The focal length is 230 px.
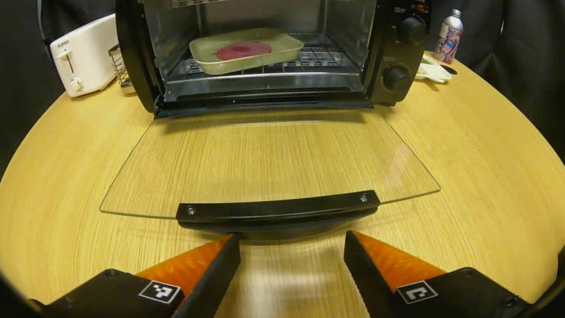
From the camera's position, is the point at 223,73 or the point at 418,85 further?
the point at 418,85

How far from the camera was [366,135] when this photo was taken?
0.809ft

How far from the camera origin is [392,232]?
0.542ft

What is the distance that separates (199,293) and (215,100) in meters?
0.22

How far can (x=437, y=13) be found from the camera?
0.45 metres

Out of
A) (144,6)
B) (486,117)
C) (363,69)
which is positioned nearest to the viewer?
(144,6)

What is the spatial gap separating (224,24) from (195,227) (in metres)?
0.38

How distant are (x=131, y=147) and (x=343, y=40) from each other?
1.085 feet

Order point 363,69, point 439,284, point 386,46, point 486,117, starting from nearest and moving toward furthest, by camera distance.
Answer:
1. point 439,284
2. point 386,46
3. point 363,69
4. point 486,117

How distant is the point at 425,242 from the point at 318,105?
200mm

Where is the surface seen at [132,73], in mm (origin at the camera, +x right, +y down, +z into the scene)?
(-167, -102, 193)

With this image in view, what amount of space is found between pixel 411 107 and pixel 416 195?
17.1 cm

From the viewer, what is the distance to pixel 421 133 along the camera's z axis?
0.821 ft

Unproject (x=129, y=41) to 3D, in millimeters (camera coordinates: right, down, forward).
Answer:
(-160, -131, 163)

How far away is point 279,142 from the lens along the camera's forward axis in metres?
0.24

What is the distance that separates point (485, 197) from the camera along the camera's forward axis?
0.18m

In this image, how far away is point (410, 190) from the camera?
0.19m

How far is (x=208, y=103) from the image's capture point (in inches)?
9.81

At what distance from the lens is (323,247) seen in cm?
16.2

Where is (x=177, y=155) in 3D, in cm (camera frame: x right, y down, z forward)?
(-11.3, -0.2, 22.8)

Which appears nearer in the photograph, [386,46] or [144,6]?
[144,6]

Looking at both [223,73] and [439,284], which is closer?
[439,284]

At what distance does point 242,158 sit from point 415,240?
0.600 feet
